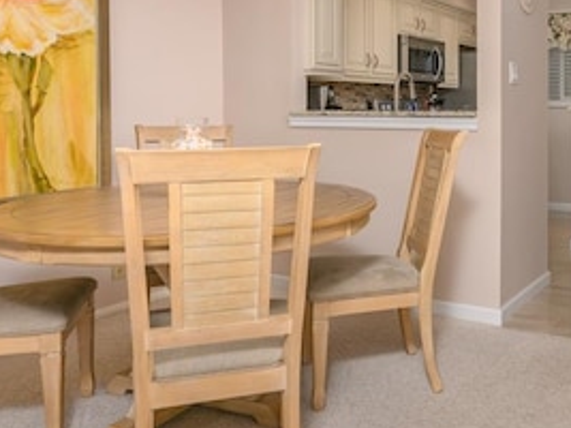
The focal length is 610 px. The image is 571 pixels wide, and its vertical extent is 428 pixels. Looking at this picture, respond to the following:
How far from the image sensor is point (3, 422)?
256cm

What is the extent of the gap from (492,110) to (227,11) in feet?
6.37

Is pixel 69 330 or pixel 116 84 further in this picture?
pixel 116 84

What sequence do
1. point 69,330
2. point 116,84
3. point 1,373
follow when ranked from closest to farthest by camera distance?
point 69,330 < point 1,373 < point 116,84

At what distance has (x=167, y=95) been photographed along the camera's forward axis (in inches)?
152

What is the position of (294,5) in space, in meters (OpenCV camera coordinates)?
(0.06, -1.29, 3.72)

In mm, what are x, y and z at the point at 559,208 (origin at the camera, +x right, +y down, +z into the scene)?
(2913, -36, 6165)

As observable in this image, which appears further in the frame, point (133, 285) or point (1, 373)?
point (1, 373)

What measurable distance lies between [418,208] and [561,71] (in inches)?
181

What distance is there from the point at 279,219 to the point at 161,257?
1.10 feet

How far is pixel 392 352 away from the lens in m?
2.86

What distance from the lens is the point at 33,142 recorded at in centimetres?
333

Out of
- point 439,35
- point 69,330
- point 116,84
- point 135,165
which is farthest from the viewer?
point 439,35

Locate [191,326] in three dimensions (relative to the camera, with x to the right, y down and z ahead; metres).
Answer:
(-0.22, 0.27, 1.71)

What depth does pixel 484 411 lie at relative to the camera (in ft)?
7.41

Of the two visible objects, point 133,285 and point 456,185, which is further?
point 456,185

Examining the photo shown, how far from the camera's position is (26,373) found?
3.01 m

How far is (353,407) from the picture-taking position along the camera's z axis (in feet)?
7.82

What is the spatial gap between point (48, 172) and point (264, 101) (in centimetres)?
125

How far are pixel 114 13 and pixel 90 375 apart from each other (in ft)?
6.34

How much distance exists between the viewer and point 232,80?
4.09 metres

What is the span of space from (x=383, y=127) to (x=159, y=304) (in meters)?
1.46

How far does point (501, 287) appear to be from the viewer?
3.13 meters
